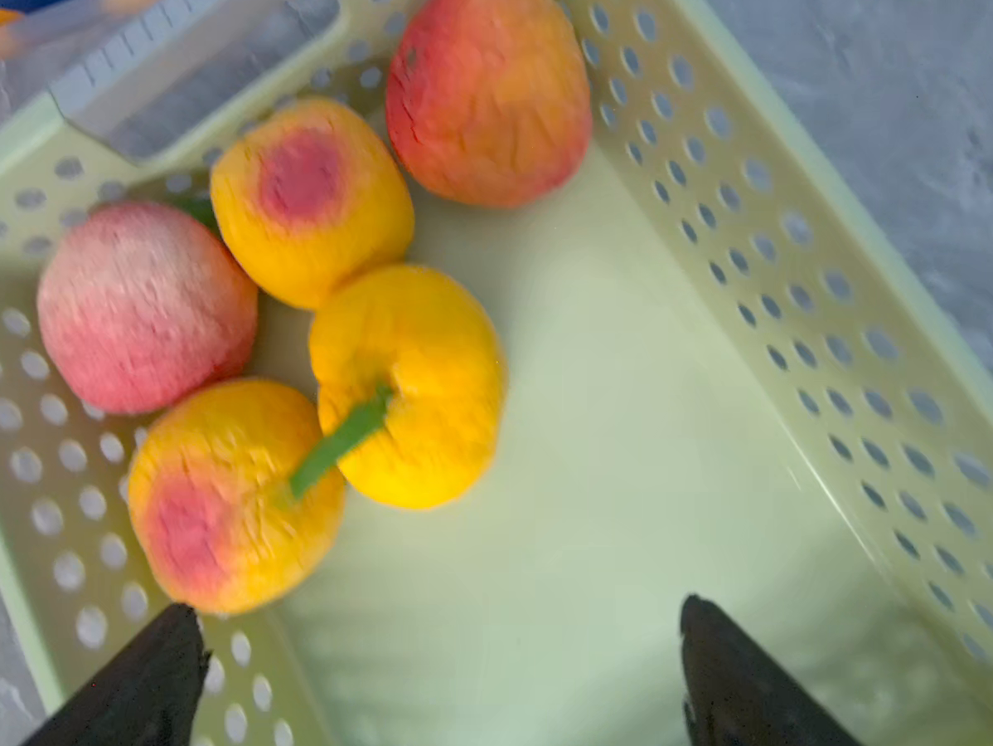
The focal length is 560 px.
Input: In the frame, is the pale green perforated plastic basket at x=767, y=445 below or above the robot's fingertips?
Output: above
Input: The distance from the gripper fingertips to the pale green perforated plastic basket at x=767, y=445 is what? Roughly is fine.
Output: approx. 6 inches
